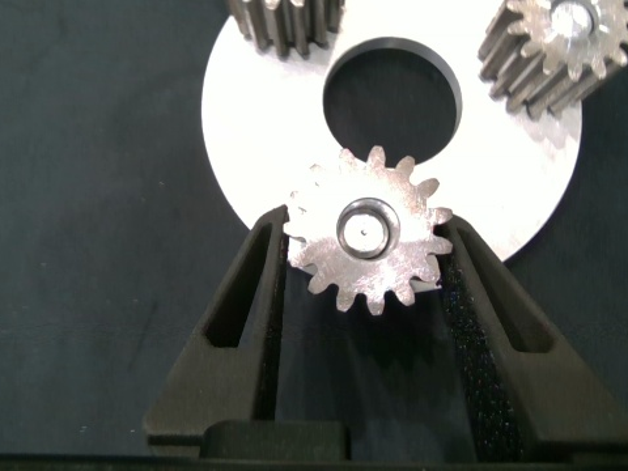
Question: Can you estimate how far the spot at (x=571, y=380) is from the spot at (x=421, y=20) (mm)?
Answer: roughly 138 mm

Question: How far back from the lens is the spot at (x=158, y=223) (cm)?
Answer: roughly 15.6 cm

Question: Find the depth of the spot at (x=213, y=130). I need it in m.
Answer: roughly 0.154 m

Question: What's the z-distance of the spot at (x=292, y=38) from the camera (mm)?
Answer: roughly 149 mm

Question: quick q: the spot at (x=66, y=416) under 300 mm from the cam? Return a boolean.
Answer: true

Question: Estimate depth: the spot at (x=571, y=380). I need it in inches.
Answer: roughly 2.8 in

